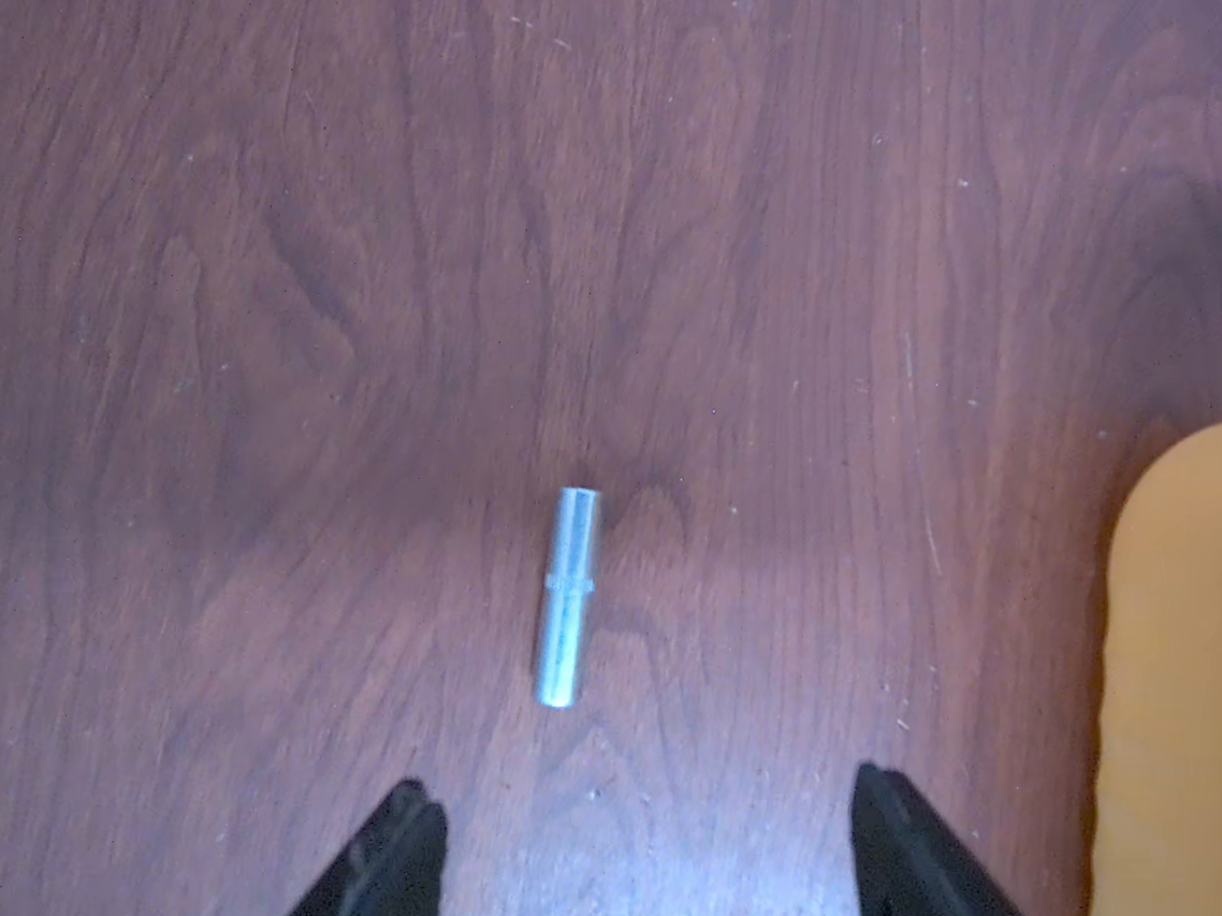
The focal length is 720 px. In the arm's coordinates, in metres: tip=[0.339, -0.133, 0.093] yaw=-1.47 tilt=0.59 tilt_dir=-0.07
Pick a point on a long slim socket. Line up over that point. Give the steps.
Long slim socket: at (575, 541)
Where the gripper would land: (623, 637)
Gap right in the image ≈ -0.012 m
Gap up in the image ≈ 0.022 m
Image right, in the arm's axes = (cos(yaw), sin(yaw)) = (cos(-1.47), sin(-1.47)) = (0.101, -0.995)
Image up, in the arm's axes = (-sin(yaw), cos(yaw)) = (0.995, 0.101)
Move = gap right × image right + gap up × image up = -0.012 × (0.101, -0.995) + 0.022 × (0.995, 0.101) = (0.021, 0.014) m
Goal = tip + move = (0.339, -0.133) + (0.021, 0.014) = (0.360, -0.119) m
Length of the move = √(0.021² + 0.014²) = 0.025 m
Lined up to begin with (within 0.02 m)? 0.025 ≥ 0.02, so no
